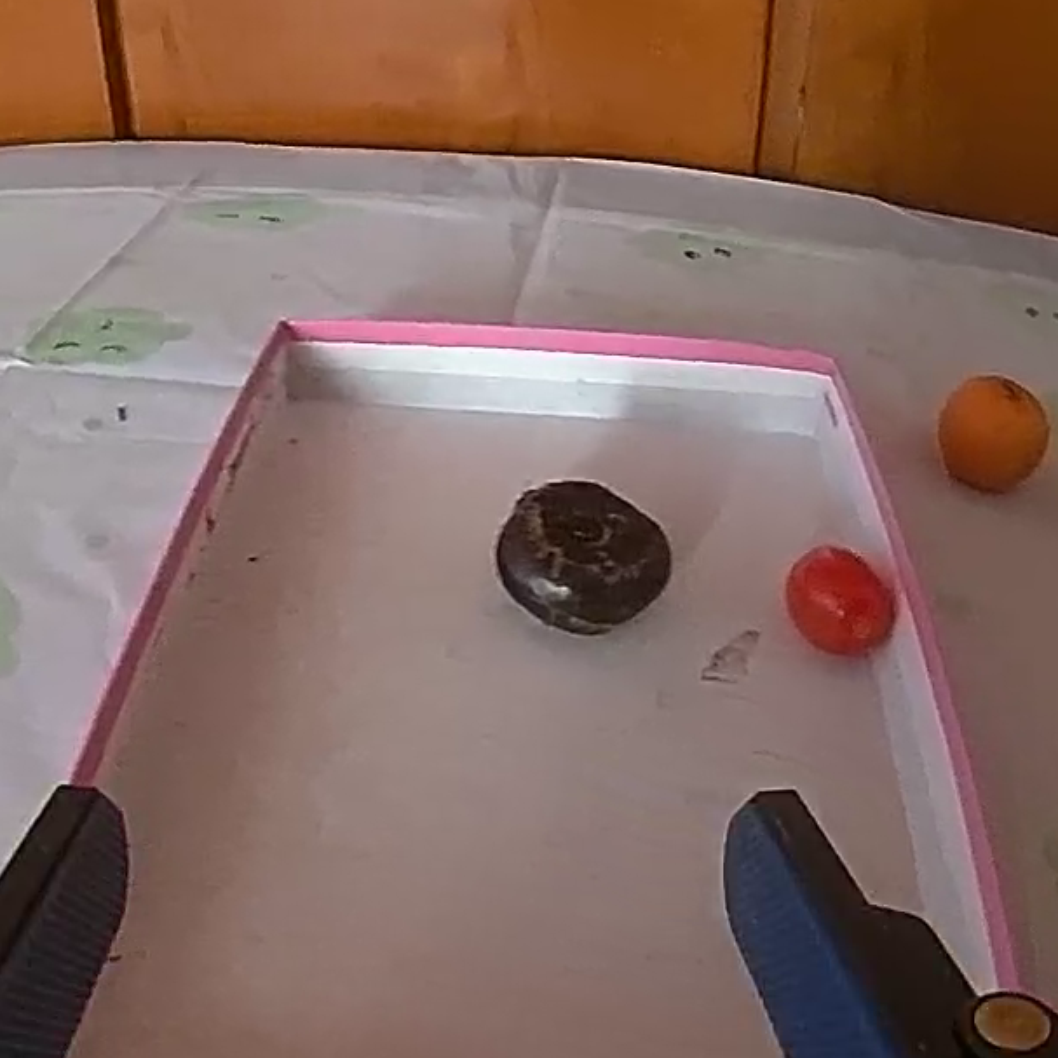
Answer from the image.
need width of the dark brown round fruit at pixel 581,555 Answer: 1.7 in.
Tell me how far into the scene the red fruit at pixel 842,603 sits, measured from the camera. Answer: 10.3 in.
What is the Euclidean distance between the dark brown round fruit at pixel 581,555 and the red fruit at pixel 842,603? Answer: 2.8 in.
